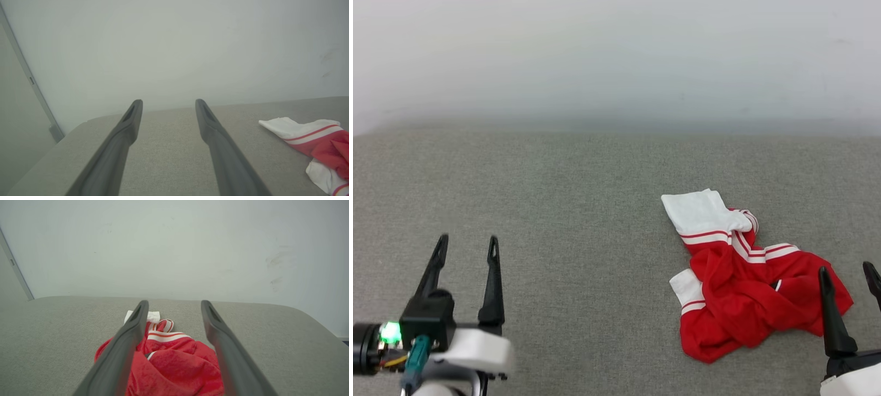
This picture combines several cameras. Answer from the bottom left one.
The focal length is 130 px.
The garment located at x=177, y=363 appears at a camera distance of 17.3 cm.
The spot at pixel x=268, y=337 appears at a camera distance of 28.8 cm.
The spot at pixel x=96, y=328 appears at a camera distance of 33.4 cm.
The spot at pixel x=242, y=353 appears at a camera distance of 6.3 cm.
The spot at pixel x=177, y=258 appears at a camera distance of 60.9 cm.
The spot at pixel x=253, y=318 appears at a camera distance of 35.9 cm.
